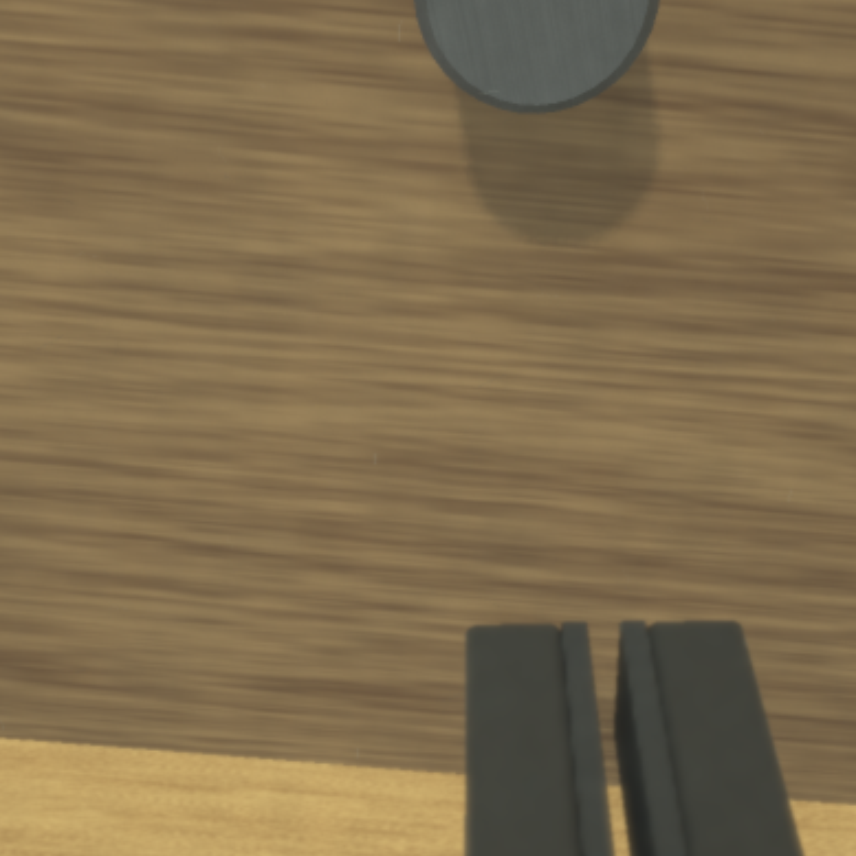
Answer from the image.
- Should the TCP slide left or right to align with the spot at (445, 51)?
- left
- Looking at the image, does the spot at (606, 291) sit to the right of the end effector? (yes/no)
- yes
- sideways offset the spot at (498, 104) vs gripper
- left: 0.002 meters
- Is the robot's tool lined up with the can at (535, 14), allowing 0.01 meters of error? (yes/no)
- no
- What's the camera's distance to the can at (535, 14)?
- 0.366 meters
- From the camera, how far is the spot at (606, 291)?
- 0.536 meters
- Along the approach vector, what's the offset from the TCP to the spot at (498, 104)?
- 0.298 meters
